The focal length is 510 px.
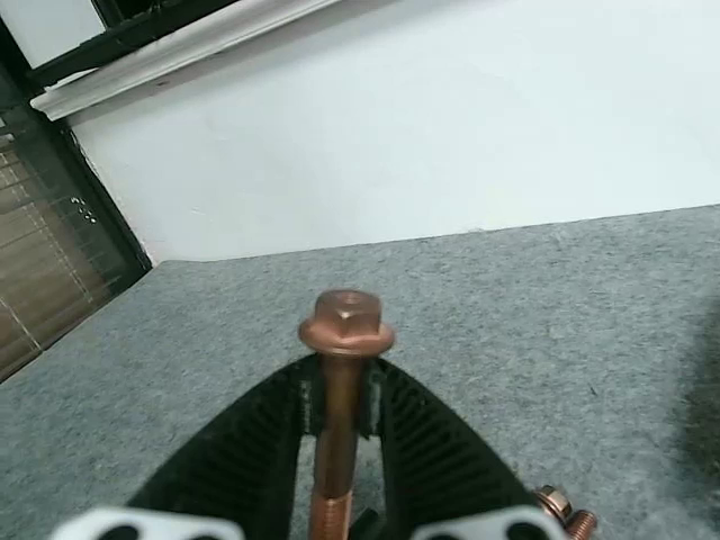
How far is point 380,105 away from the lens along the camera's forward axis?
48.2 cm

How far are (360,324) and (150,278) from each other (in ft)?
2.360

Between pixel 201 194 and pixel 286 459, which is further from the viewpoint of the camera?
pixel 201 194

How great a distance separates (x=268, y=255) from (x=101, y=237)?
272 mm

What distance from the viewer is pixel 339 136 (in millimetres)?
521

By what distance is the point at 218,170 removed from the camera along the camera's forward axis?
617 mm

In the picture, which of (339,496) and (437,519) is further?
(339,496)

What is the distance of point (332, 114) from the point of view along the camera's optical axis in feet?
1.672

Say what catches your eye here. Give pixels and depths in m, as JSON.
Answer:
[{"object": "copper bolt", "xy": [345, 326], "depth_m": 0.107}]

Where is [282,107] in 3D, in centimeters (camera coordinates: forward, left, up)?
(52.9, 9.3, 17.0)

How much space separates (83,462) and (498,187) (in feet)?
1.401

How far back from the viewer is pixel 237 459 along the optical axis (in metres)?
0.089

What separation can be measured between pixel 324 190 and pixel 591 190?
0.275 metres

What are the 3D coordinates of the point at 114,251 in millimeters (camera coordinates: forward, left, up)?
(756, 383, 28)

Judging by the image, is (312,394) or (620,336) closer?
(312,394)

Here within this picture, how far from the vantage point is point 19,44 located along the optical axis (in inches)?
25.50

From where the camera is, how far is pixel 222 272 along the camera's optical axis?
666 mm

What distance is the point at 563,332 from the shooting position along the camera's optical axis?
344 mm
